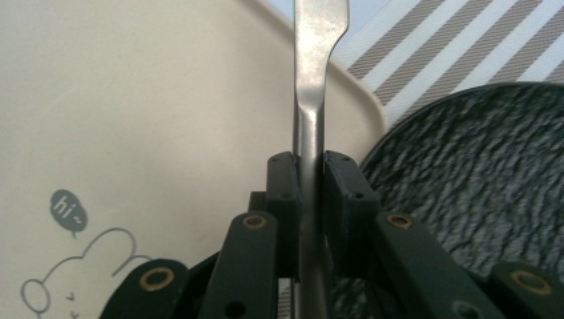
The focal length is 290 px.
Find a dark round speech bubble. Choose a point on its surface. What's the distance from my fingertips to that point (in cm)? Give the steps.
Where the fingertips would meet: pixel (304, 176), depth ~ 11.2 cm
Dark round speech bubble: pixel (68, 213), depth ~ 18.0 cm
Forward = object depth - fingertip depth = 18.0 - 11.2 = 6.8 cm
Right of the fingertips ~ -14.3 cm
Down from the fingertips ~ 2.8 cm
Straight-line distance = sqrt(forward**2 + right**2 + down**2) = sqrt(6.8**2 + (-14.3)**2 + 2.8**2) = 16.1 cm
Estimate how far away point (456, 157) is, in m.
0.155
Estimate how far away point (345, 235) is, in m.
0.075
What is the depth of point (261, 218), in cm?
7.3
